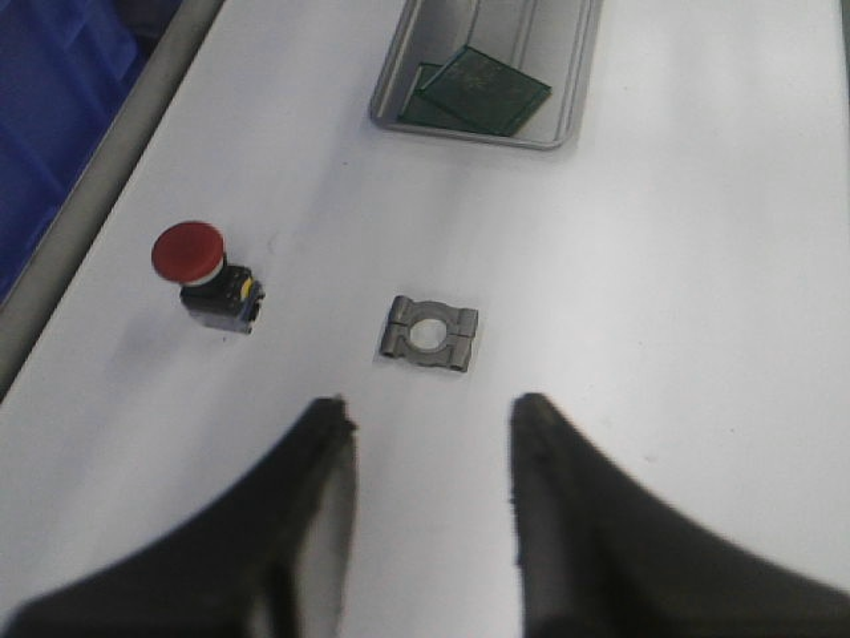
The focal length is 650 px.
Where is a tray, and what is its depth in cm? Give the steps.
Pixel: (538, 36)
Edges: (389, 51), (586, 76)
Size in pixels = √((586 - 389)² + (76 - 51)²) = 199 px
Physical size ≈ 15.0 cm
Depth = focal length · physical size / size in pixels = 650 · 15.0 / 199 = 49.0 cm
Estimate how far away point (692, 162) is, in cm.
44.0
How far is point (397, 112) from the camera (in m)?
0.48
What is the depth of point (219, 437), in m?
0.38
